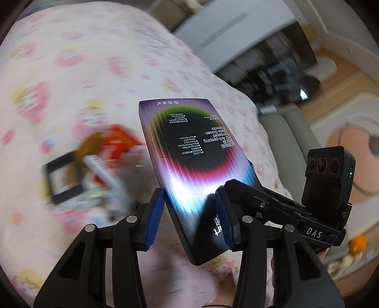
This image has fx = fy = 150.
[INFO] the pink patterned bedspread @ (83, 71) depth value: 23.3 cm
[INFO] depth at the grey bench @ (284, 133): 118.9 cm
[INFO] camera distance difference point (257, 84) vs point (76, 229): 163.7 cm
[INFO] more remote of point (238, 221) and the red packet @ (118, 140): the red packet @ (118, 140)
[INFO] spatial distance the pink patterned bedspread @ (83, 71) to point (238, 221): 39.6 cm
